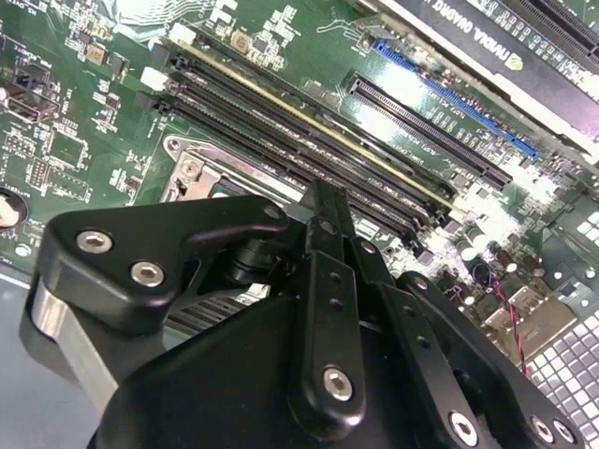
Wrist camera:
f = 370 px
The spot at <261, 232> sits 10.7 cm from the camera.
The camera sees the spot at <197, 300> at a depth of 10.3 cm.
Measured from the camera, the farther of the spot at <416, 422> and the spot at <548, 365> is the spot at <548, 365>.
